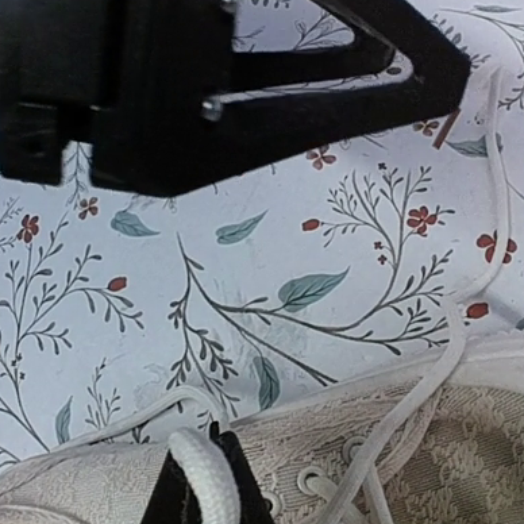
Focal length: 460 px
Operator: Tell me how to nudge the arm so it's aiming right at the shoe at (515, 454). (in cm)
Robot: The lateral and vertical move bringing the gripper in line with the shoe at (515, 454) is 9.0 centimeters to the right and 1.8 centimeters down.
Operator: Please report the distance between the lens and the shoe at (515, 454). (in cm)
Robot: The z-distance from the camera to the shoe at (515, 454) is 9.9 centimeters.
